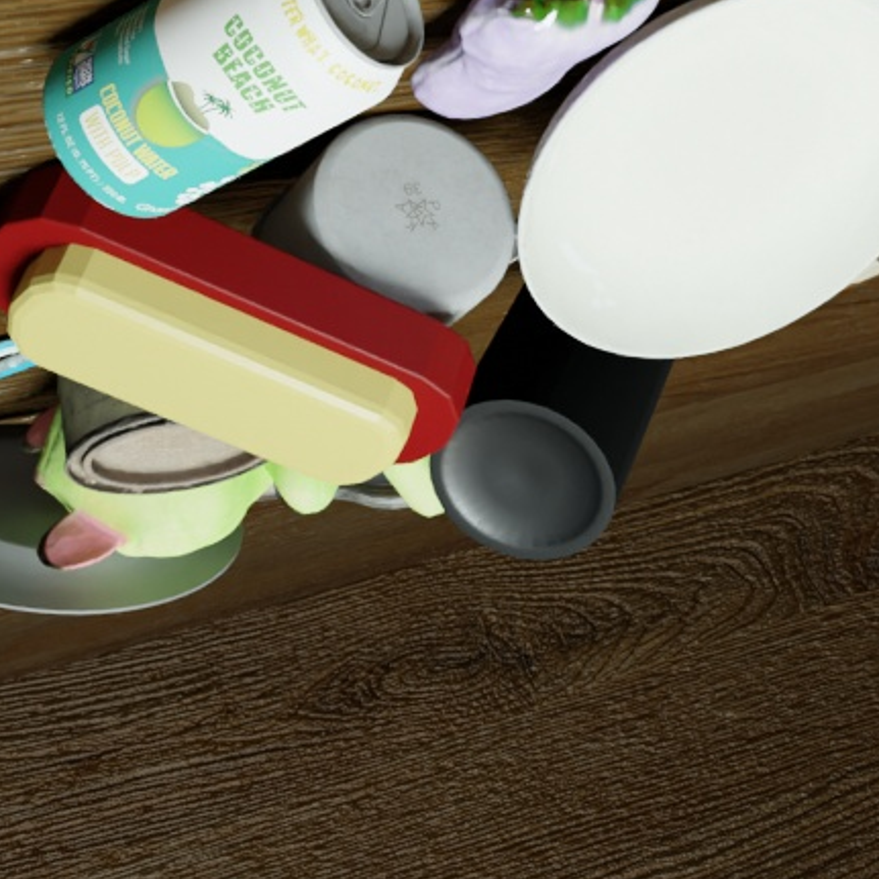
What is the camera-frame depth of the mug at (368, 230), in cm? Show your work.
Edge pixels: (307, 168), (514, 261)
True span across the line of sight ≈ 8.6 cm
Span in the image = √((514 − 307)² + (261 − 168)²) = 227 px
Focal length ≈ 1870 px
Depth = focal length × true span ÷ span in the image = 1870 × 8.6 ÷ 227 = 70.8 cm
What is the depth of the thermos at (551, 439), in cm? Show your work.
Edge pixels: (592, 347), (492, 549)
True span across the line of sight ≈ 11.0 cm
Span in the image = √((592 − 492)² + (549 − 347)²) = 225 px
Depth = focal length × true span ÷ span in the image = 1870 × 11.0 ÷ 225 = 91.4 cm
